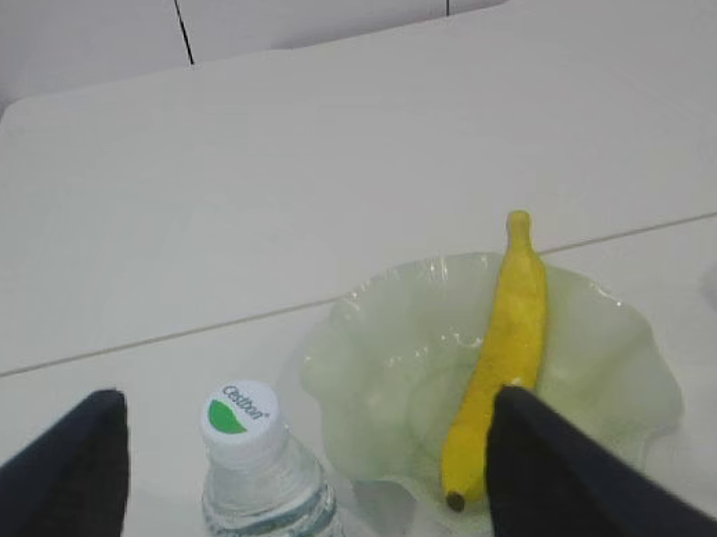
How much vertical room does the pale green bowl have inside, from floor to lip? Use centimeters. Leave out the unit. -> 5.1
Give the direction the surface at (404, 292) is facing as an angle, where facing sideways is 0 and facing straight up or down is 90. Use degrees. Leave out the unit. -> 37
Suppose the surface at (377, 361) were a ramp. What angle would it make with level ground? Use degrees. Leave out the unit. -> 52
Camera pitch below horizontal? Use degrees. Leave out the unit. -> 39
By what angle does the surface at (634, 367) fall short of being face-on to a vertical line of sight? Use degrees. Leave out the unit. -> 52
